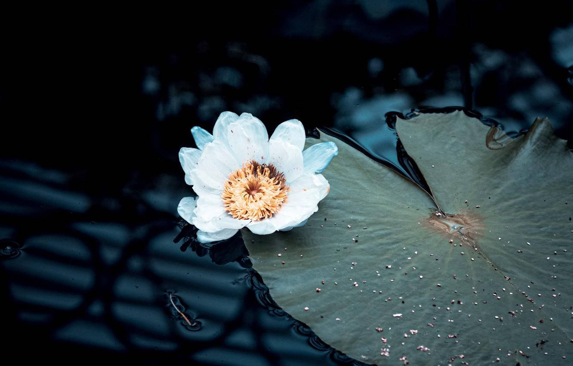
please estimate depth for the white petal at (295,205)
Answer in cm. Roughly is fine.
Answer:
The white petal at (295,205) has a depth from the camera of 45 cm.
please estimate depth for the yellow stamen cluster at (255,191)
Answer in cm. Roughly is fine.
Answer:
The yellow stamen cluster at (255,191) has a depth from the camera of 45 cm.
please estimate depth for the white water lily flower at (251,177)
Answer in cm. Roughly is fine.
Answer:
The white water lily flower at (251,177) has a depth from the camera of 46 cm.
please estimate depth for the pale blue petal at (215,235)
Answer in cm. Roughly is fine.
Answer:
The pale blue petal at (215,235) has a depth from the camera of 44 cm.
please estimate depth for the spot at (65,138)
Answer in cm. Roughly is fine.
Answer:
The spot at (65,138) has a depth from the camera of 53 cm.
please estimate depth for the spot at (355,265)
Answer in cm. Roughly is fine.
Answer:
The spot at (355,265) has a depth from the camera of 43 cm.
